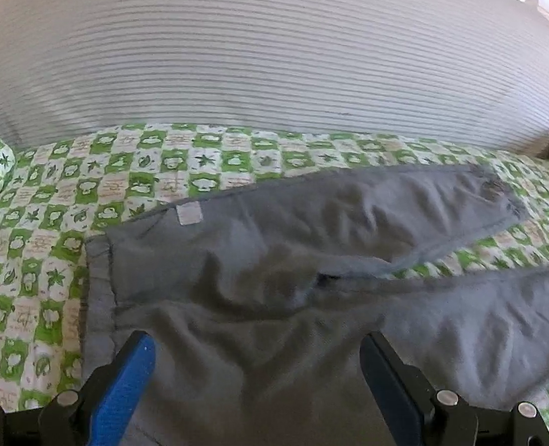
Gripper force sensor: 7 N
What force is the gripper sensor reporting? The gripper force sensor reports 7 N.
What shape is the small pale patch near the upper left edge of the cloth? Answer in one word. Square
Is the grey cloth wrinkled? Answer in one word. Yes
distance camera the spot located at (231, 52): 38.5 centimetres
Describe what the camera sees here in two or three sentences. A rumpled grey cloth lies over a green-and-white patterned fabric. Behind it is a pale surface with fine ribbed stripes. Dark gripper parts, with some blue on the left, show along the bottom edge.
